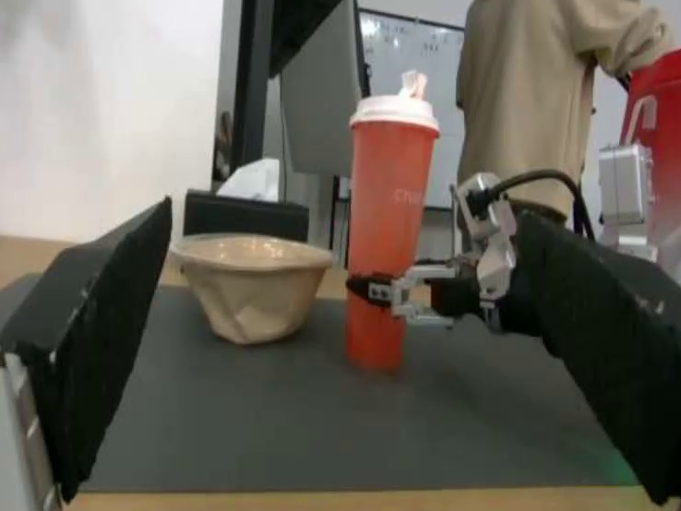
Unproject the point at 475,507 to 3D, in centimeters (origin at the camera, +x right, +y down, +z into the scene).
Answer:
(7.9, 11.2, 27.6)

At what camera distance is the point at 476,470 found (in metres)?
0.310

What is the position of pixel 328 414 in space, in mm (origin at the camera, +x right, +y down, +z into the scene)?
(-10, 90, 345)

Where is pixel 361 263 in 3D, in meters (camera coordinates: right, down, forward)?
(0.018, 0.005, 0.424)

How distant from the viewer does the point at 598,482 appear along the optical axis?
321 millimetres

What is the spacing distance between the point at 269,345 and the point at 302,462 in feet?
0.567

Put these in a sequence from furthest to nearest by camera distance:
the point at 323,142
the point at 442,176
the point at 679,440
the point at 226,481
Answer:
1. the point at 442,176
2. the point at 323,142
3. the point at 226,481
4. the point at 679,440

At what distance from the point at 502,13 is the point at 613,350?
147.8 centimetres

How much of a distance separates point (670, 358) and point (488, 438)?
28.0 cm

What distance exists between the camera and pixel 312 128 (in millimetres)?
2031

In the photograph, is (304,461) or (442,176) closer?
(304,461)

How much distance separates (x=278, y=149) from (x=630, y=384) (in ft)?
9.454

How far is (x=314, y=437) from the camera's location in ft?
1.029

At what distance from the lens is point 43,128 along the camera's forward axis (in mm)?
741

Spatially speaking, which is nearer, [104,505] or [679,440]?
[679,440]

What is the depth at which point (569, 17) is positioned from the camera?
1.267 m

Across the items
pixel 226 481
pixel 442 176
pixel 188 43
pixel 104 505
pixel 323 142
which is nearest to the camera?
pixel 104 505

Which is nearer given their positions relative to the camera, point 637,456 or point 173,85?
point 637,456

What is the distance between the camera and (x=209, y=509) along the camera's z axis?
0.784 ft

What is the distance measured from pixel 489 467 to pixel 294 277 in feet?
0.673

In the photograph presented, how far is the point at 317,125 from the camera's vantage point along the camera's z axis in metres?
2.008

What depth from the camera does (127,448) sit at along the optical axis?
0.880 ft

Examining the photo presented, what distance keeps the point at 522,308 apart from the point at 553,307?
0.254 m
